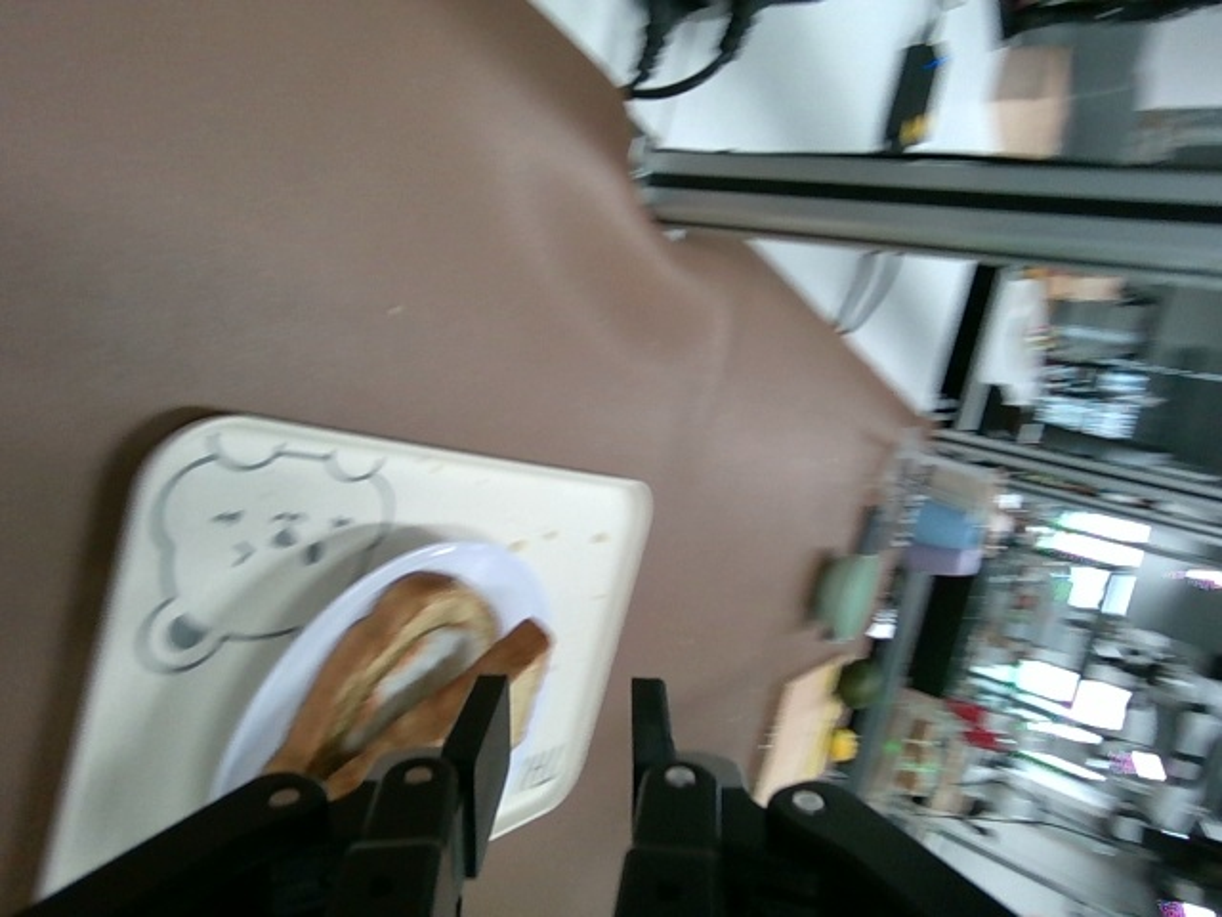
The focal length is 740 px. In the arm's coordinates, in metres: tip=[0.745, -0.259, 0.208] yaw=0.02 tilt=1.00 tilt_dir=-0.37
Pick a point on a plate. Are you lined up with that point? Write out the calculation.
Plate: pixel (487, 568)
Where the gripper would land if lowered vertically: (130, 516)
Error right in the image ≈ 0.164 m
Error up in the image ≈ -0.102 m
Image right, in the arm's axes = (cos(yaw), sin(yaw)) = (cos(0.02), sin(0.02)) = (1.000, 0.020)
Image up, in the arm's axes = (-sin(yaw), cos(yaw)) = (-0.020, 1.000)
Move = error right · image right + error up · image up = 0.164 · (1.000, 0.020) + (-0.102) · (-0.020, 1.000) = (0.166, -0.099) m
Goal = tip + move = (0.745, -0.259) + (0.166, -0.099) = (0.911, -0.358) m
Length of the move = √(0.166² + (-0.099)²) = 0.193 m
Lined up (within 0.02 m)? 0.193 ≥ 0.02, so no
